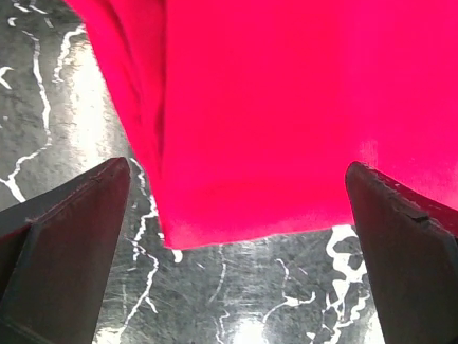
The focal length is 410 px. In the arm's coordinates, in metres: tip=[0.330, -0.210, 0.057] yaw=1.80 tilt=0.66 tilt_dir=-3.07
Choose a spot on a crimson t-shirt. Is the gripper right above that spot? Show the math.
Crimson t-shirt: at (327, 52)
Where the gripper would land: (234, 159)
Gap right in the picture ≈ 0.036 m
Gap up in the picture ≈ 0.043 m
Picture right, in the arm's axes = (cos(yaw), sin(yaw)) = (cos(1.80), sin(1.80)) = (-0.227, 0.974)
Picture up, in the arm's axes = (-sin(yaw), cos(yaw)) = (-0.974, -0.227)
Move = gap right × picture right + gap up × picture up = 0.036 × (-0.227, 0.974) + 0.043 × (-0.974, -0.227) = (-0.050, 0.025) m
New position = tip + move = (0.330, -0.210) + (-0.050, 0.025) = (0.280, -0.185) m
Distance to move = √((-0.050)² + 0.025²) = 0.056 m
Lined up (within 0.02 m)? 0.056 ≥ 0.02, so no
